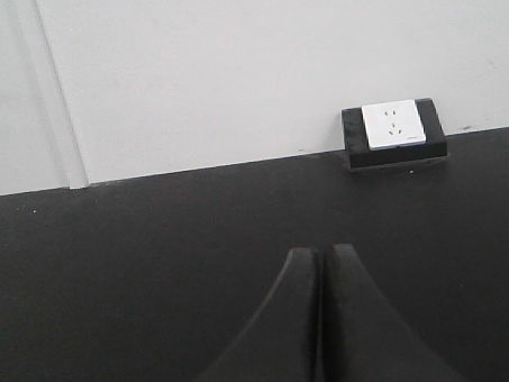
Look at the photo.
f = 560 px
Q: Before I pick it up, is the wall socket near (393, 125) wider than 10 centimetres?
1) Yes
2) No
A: 2
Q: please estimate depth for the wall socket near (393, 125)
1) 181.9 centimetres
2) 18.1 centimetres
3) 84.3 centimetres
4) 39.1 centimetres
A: 3
